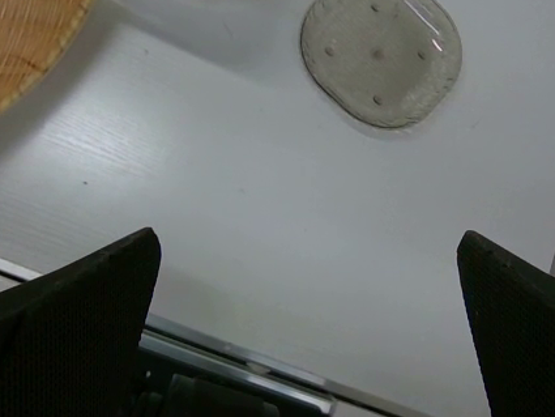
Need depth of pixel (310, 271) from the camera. 0.443 meters
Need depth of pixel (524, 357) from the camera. 0.095 meters
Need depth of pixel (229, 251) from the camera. 0.436 meters
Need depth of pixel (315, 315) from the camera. 0.441 meters
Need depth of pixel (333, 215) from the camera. 0.449 meters
